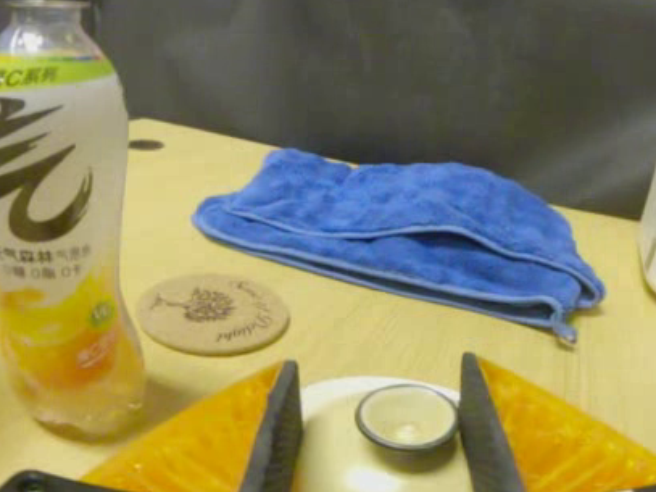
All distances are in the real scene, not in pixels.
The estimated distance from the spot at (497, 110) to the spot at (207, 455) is 70.4 centimetres.
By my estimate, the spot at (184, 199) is 55.1 centimetres from the camera.
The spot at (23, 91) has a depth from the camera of 14.1 centimetres.
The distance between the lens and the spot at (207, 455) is 10.6 centimetres.
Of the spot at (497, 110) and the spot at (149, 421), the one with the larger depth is the spot at (497, 110).
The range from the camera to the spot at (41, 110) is 14.4 centimetres.
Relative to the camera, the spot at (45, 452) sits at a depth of 20.0 centimetres.
